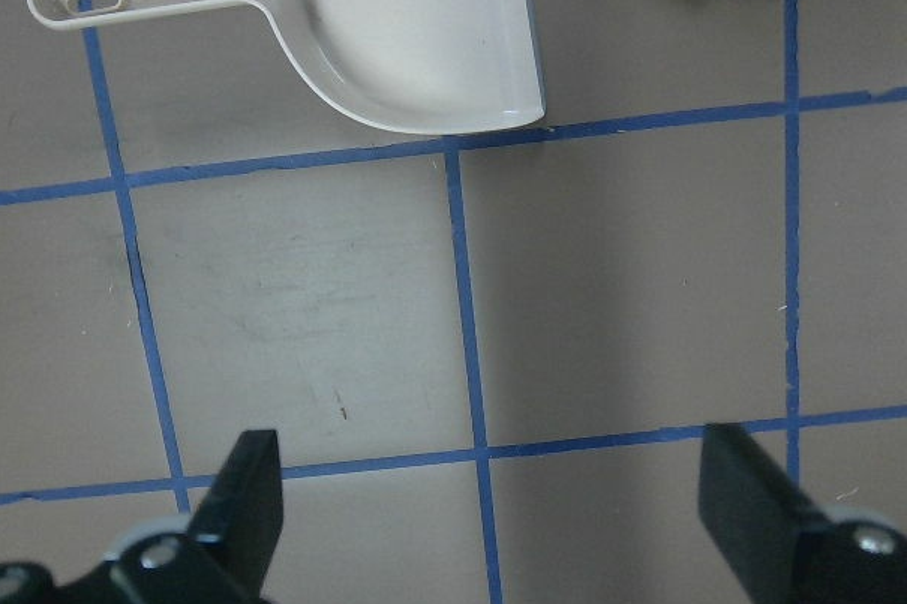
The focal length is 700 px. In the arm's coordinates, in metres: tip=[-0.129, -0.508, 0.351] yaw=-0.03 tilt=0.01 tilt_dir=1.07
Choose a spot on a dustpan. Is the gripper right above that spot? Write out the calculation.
Dustpan: at (392, 5)
Going straight down, the gripper lands at: (464, 220)
Offset right in the picture ≈ -0.047 m
Offset up in the picture ≈ 0.149 m
Picture right, in the arm's axes = (cos(yaw), sin(yaw)) = (cos(-0.03), sin(-0.03)) = (1.000, -0.030)
Picture up, in the arm's axes = (-sin(yaw), cos(yaw)) = (0.030, 1.000)
Move = offset right * picture right + offset up * picture up = -0.047 * (1.000, -0.030) + 0.149 * (0.030, 1.000) = (-0.043, 0.150) m
Target = tip + move = (-0.129, -0.508) + (-0.043, 0.150) = (-0.172, -0.358) m
Distance to move = sqrt((-0.043)^2 + 0.150^2) = 0.156 m
Lined up (within 0.02 m)? 0.156 >= 0.02, so no
